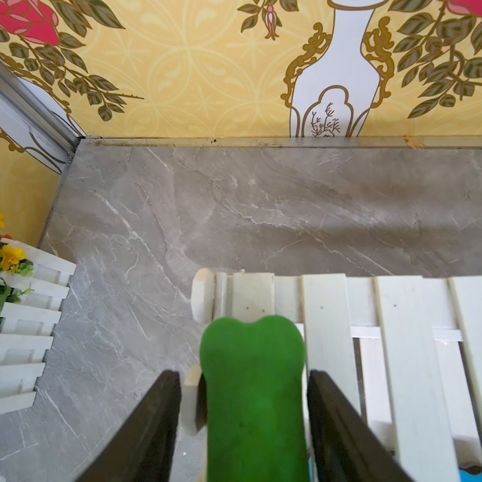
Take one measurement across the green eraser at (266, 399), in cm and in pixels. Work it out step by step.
Physical size ≈ 3.1 cm
Opposite edges: (206, 401), (301, 398)
Size in pixels = √((301 - 206)² + (401 - 398)²) = 95 px
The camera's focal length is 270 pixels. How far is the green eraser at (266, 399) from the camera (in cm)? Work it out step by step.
Distance from the camera = focal length · physical size / size in pixels = 270 · 3.1 / 95 = 8.8 cm
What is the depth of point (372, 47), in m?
0.352
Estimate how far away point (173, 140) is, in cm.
53.5
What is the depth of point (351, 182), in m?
0.448
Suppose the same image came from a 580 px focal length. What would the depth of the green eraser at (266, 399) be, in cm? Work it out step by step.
Distance from the camera = focal length · physical size / size in pixels = 580 · 3.1 / 95 = 18.9 cm
